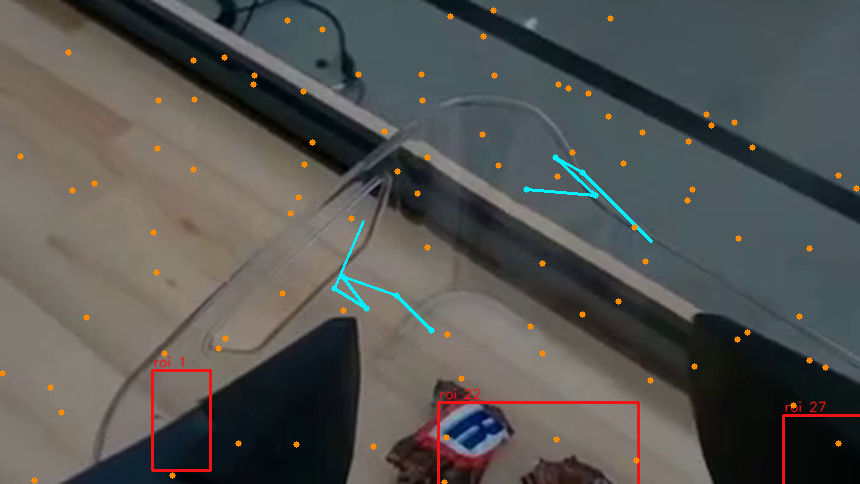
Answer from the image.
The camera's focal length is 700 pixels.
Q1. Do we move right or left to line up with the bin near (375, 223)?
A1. Measured against the claw, the bin near (375, 223) lies left.

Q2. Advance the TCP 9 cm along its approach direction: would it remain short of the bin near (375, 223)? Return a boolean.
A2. True

